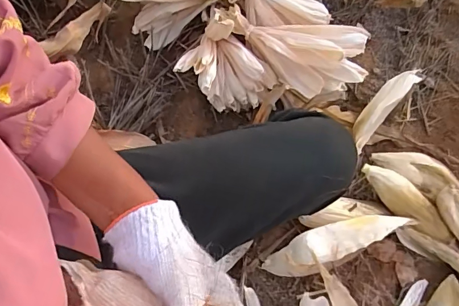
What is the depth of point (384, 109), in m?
0.792
